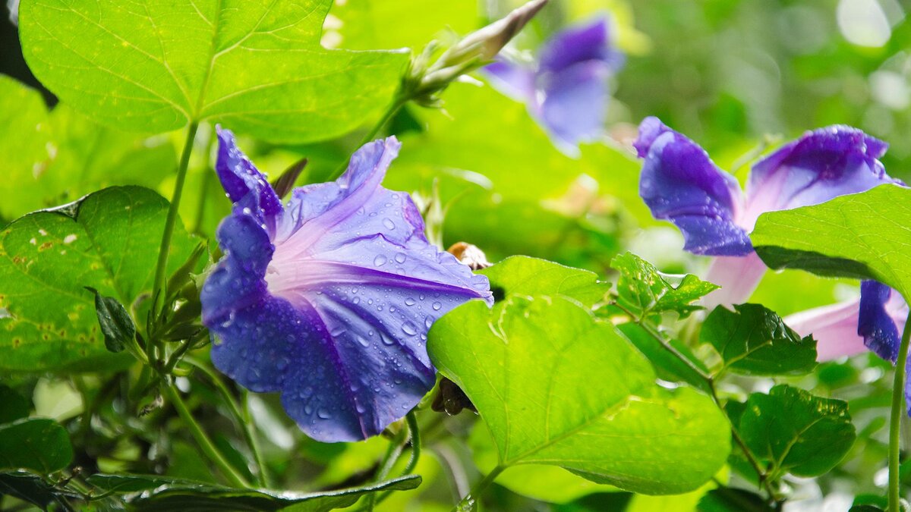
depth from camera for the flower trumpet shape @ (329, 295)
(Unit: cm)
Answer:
Roughly 26.1 cm from the viewpoint.
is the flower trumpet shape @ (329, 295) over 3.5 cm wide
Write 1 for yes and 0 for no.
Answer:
1
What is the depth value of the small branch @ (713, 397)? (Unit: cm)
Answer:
Looks like 28.6 cm.
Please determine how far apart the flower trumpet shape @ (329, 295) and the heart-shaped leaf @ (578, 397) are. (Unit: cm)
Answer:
Looks like 5.9 cm.
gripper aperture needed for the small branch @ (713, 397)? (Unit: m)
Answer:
My estimate is 0.002 m.
